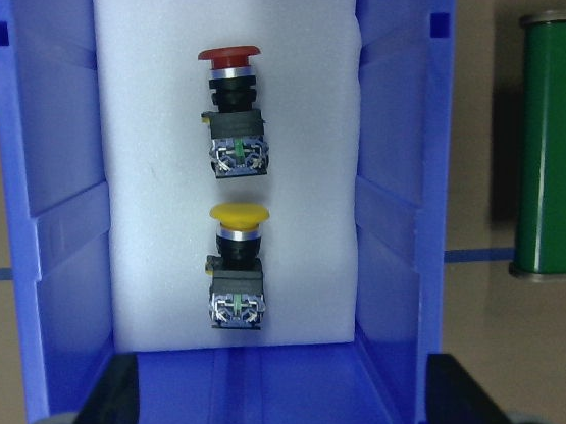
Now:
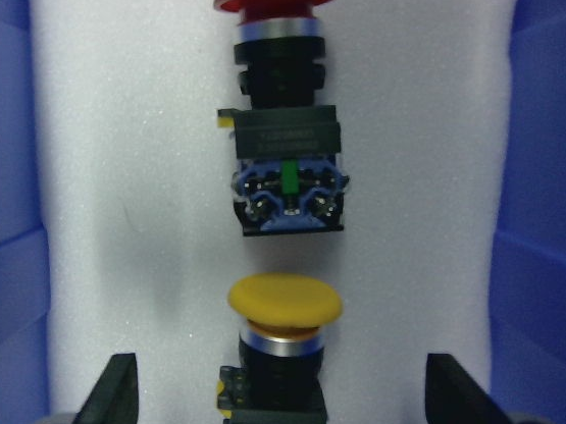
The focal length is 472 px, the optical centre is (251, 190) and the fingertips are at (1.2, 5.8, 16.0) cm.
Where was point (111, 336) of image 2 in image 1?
[145, 242]
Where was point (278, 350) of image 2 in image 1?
[235, 237]
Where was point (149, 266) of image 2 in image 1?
[166, 201]
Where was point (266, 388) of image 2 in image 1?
[230, 259]
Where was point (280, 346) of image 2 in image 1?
[236, 234]
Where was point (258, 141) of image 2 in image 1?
[222, 129]
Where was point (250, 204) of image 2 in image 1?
[219, 163]
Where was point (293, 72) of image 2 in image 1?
[239, 94]
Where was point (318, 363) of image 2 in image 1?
[258, 245]
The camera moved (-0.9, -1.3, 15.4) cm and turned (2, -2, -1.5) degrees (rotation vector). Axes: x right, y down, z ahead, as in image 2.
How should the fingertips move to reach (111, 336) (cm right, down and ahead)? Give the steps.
In image 1: (145, 242)
Lens distortion: small
Without the rotation = (145, 242) rotated by (-2, 2, 1.5) degrees = (160, 256)
Disparity in y = 256 - 336 = -80 px
Pixels from centre = 256 - 190 = 66 px
Depth = (focal length * move down - pixels from centre * move ahead) / disparity = (472 * (-1.3) - 66 * 15.4) / (-80) = (-613.6 - 1016.4) / (-80) = -1630 / (-80) = 20.4 cm
Right of the camera = (x - centre x) * depth / focal length = (111 - 251) * 20.4 / 472 = -6.1 cm
Down from the camera = (y - centre y) * depth / focal length = (336 - 190) * 20.4 / 472 = 6.3 cm
Offset = (right, down, depth) - fingertips = (-6.1, 6.3, 20.4) - (1.2, 5.8, 16.0) = (-7.3, 0.5, 4.4) cm
Is that point where the fingertips would close? no
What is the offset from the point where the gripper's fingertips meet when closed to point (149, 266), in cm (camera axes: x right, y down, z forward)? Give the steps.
In image 1: (166, 201)
Lens distortion: small
Without the rotation = (166, 201) rotated by (-2, 2, 1.5) degrees = (182, 215)
Disparity in y = 215 - 266 = -51 px
Pixels from centre = 215 - 190 = 25 px
Depth = (focal length * move down - pixels from centre * move ahead) / disparity = (472 * (-1.3) - 25 * 15.4) / (-51) = (-613.6 - 385) / (-51) = -998.6 / (-51) = 19.6 cm
Right of the camera = (x - centre x) * depth / focal length = (149 - 251) * 19.6 / 472 = -4.2 cm
Down from the camera = (y - centre y) * depth / focal length = (266 - 190) * 19.6 / 472 = 3.2 cm
Offset = (right, down, depth) - fingertips = (-4.2, 3.2, 19.6) - (1.2, 5.8, 16.0) = (-5.4, -2.6, 3.6) cm
Is that point where the fingertips would close? no
